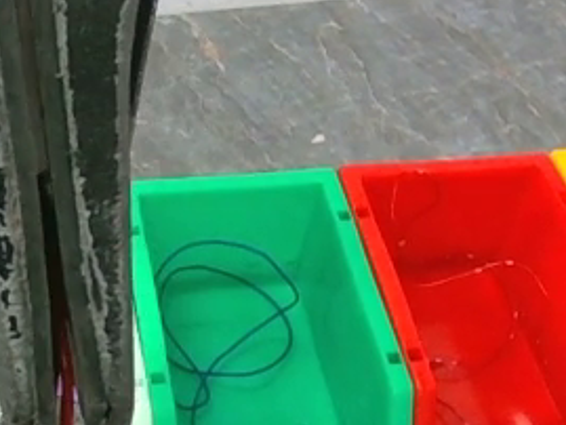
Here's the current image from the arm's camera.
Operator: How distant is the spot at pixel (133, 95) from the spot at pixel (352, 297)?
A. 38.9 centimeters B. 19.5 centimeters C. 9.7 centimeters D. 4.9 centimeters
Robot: A
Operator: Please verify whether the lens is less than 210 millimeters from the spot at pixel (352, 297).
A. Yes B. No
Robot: B
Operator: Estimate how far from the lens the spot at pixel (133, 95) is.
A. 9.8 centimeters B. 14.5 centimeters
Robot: A
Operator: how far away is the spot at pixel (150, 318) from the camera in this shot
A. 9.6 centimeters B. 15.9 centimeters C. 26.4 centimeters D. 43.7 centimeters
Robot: D
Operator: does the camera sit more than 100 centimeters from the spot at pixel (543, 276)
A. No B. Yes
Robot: A
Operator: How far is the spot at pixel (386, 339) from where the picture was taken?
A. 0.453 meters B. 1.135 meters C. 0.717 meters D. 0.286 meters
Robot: A
